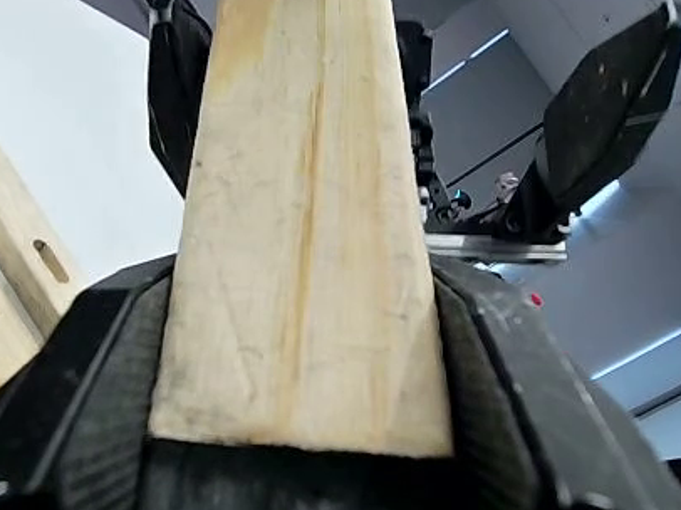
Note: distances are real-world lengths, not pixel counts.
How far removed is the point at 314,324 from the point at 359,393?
0.012 metres

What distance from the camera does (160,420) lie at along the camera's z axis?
0.068 metres

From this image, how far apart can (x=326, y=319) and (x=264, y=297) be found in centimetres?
1.0

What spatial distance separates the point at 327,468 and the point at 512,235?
0.159m

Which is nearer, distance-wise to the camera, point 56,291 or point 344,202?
point 344,202

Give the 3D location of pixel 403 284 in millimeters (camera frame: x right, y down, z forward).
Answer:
(9, 4, 77)

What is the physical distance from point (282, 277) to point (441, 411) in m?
0.030

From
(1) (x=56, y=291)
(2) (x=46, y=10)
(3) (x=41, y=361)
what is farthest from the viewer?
(2) (x=46, y=10)

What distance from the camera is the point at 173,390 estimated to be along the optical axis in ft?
0.230

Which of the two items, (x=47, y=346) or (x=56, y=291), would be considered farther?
(x=56, y=291)

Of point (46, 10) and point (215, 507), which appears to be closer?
point (215, 507)

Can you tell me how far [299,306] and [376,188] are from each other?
0.024m

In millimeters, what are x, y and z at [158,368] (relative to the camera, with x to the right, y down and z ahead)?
(-26, 16, 72)

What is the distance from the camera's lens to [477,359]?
0.064 meters

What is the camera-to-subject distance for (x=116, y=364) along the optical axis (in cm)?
6.1

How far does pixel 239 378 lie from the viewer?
2.80 inches

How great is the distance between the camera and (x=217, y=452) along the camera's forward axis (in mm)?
68

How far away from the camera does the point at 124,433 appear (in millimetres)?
62

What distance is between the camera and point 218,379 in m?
0.071

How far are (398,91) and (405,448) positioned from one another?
0.205ft

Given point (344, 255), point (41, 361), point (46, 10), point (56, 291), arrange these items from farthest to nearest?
point (46, 10)
point (56, 291)
point (344, 255)
point (41, 361)

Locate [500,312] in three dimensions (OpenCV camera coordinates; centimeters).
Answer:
(2.1, 0.8, 6.9)

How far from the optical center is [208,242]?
0.266ft
